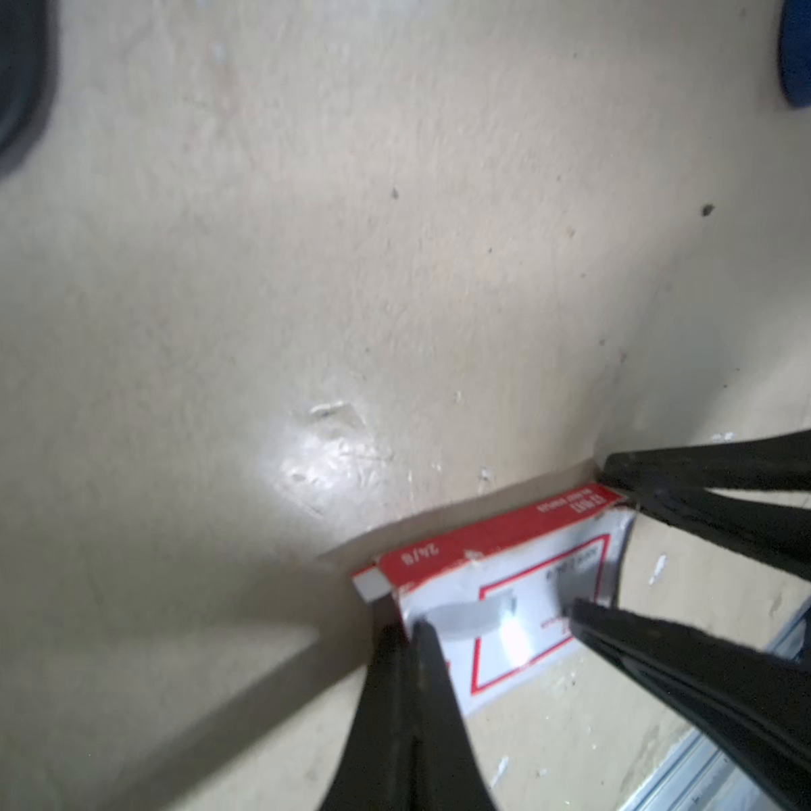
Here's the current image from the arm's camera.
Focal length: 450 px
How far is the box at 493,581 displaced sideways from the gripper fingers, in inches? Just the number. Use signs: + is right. 0.8
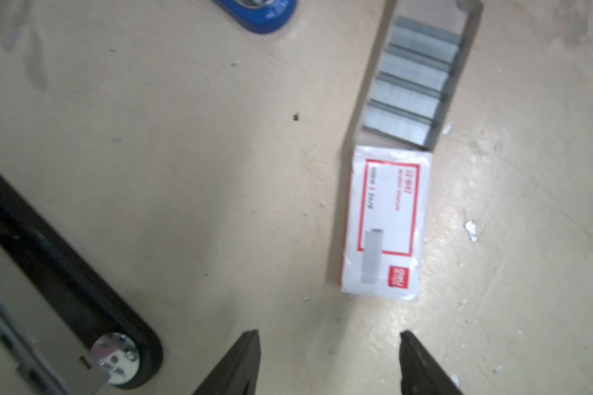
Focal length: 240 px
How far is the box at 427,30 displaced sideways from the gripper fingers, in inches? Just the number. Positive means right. 2.1
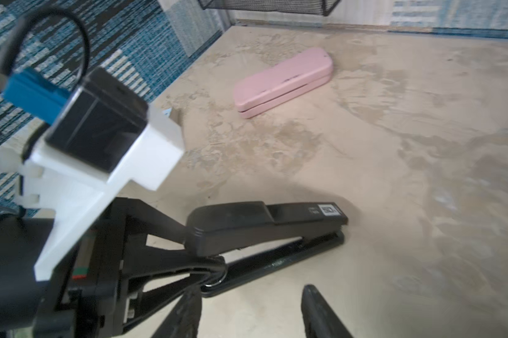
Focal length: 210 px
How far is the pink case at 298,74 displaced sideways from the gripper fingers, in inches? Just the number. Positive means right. 3.1
